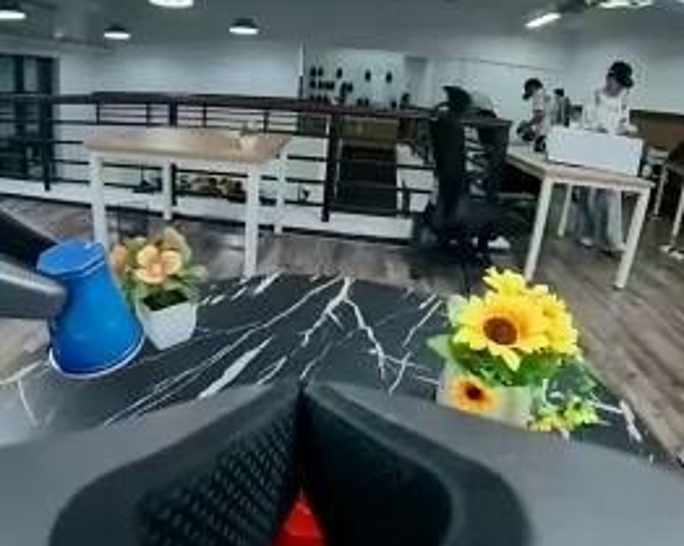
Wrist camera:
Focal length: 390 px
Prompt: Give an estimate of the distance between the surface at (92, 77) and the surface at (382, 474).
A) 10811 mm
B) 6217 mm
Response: B)

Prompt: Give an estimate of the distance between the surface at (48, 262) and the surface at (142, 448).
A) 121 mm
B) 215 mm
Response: B)

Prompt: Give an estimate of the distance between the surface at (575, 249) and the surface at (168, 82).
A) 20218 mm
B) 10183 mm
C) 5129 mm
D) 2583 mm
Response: C)

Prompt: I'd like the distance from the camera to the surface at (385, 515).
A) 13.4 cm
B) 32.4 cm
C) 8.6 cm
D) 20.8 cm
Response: C)

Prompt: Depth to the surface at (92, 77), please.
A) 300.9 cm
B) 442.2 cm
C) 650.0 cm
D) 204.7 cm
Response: B)

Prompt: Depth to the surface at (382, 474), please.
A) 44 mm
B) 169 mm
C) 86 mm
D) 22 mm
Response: C)

